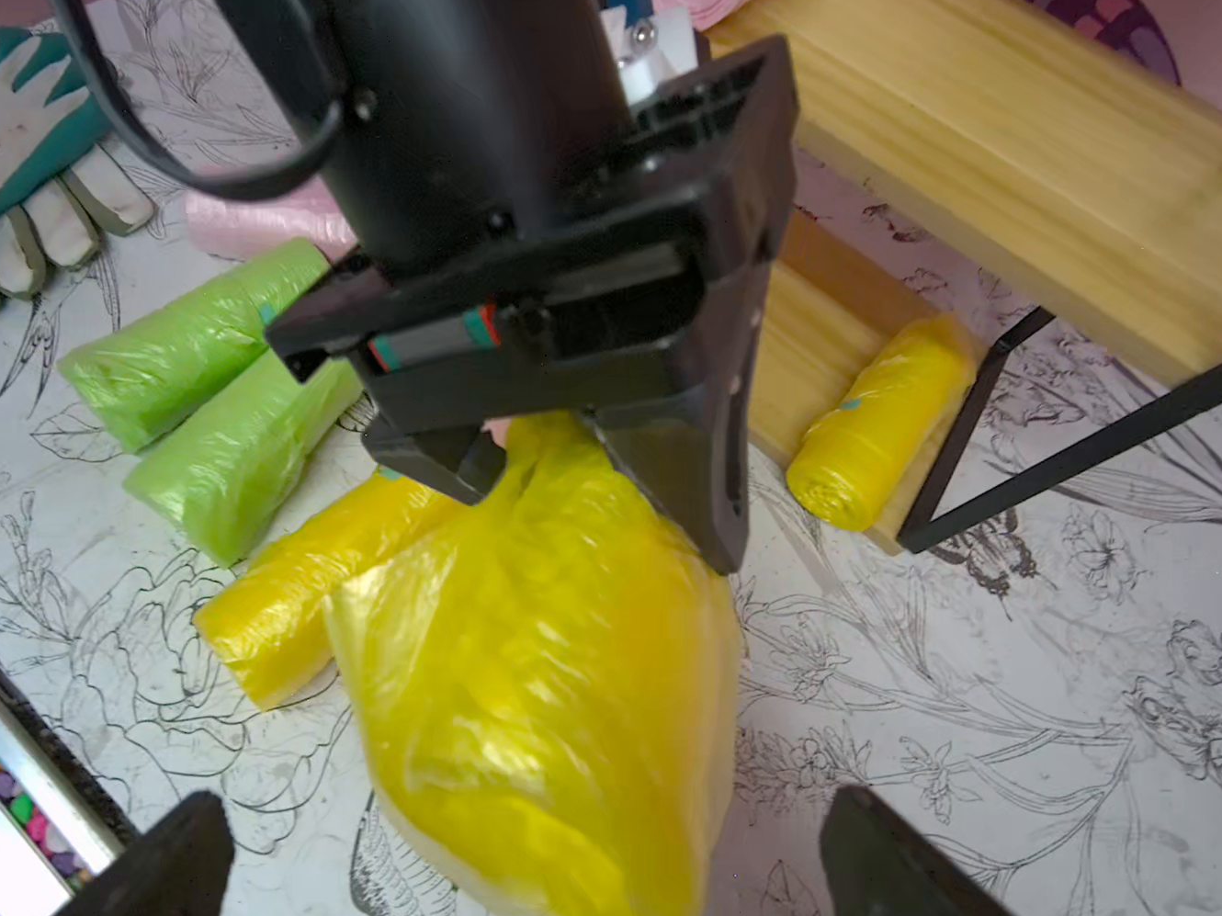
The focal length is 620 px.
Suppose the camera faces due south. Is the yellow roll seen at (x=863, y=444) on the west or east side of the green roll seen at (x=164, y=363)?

west

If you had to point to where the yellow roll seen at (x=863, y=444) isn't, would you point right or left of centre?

left

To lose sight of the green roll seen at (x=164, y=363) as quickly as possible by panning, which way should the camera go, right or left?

right

